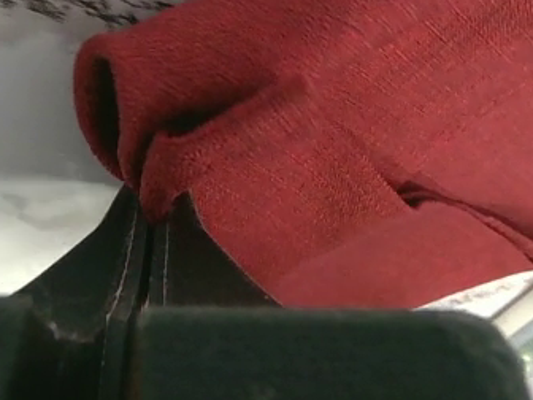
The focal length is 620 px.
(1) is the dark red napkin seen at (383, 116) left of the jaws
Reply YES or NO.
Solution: NO
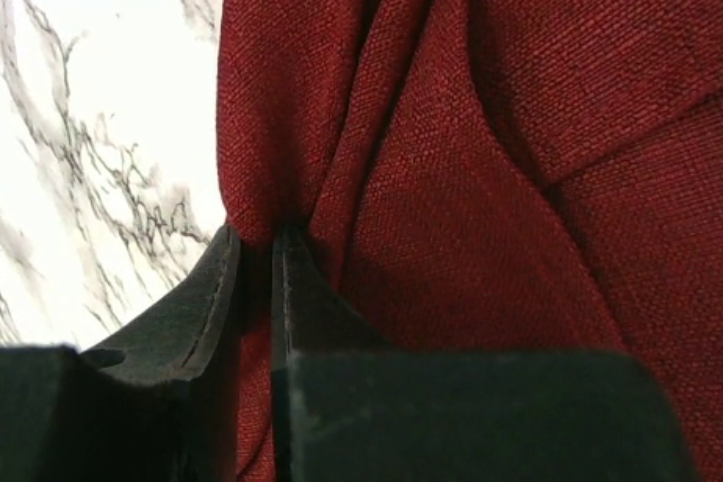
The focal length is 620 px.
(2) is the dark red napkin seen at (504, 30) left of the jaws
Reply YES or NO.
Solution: NO
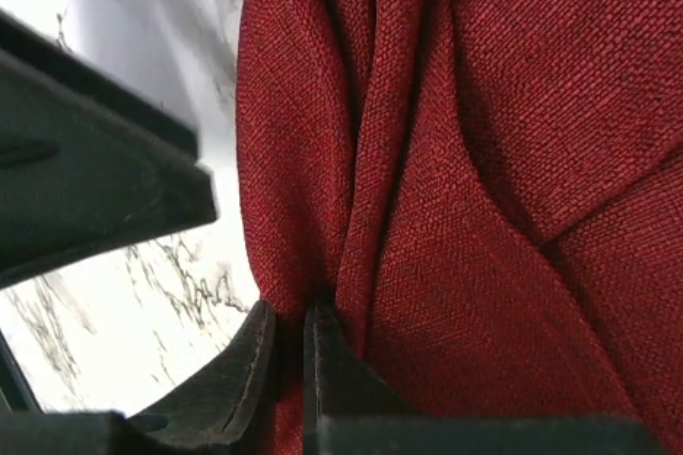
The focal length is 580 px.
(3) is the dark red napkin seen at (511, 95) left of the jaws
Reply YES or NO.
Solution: NO
